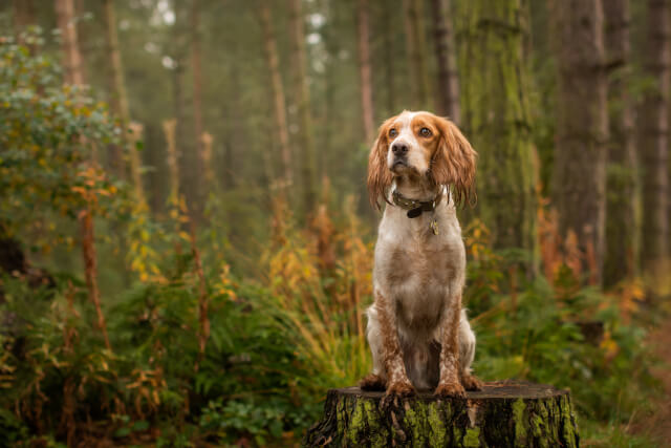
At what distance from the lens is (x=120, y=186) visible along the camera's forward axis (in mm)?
5031

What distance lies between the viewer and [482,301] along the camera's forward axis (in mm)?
5215

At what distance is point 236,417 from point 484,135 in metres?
3.59

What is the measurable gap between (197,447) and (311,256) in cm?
204

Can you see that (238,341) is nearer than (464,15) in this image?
Yes

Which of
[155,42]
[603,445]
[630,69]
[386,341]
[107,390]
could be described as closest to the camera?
[386,341]

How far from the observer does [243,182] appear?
448cm

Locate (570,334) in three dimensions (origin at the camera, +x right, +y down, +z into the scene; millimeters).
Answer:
(2160, 1010, 4914)

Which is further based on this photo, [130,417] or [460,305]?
[130,417]

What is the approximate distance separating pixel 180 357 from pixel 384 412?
2.16 metres

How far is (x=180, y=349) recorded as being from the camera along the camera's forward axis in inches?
164

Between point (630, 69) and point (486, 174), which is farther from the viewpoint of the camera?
point (630, 69)

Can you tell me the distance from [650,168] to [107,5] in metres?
13.5

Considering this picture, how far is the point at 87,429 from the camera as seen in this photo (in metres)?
4.00

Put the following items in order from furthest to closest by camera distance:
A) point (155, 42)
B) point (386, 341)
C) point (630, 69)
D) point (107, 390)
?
1. point (155, 42)
2. point (630, 69)
3. point (107, 390)
4. point (386, 341)

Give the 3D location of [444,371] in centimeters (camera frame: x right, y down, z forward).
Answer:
(54, 74, 268)

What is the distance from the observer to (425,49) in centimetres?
1317

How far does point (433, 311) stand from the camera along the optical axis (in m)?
2.81

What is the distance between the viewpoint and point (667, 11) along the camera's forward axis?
13.1m

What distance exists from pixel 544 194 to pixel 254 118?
22.6 meters

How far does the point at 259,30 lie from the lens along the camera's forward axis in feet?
78.0

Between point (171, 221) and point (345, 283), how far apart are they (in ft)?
5.61

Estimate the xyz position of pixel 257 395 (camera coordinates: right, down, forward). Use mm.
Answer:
(-622, 1361, 4266)
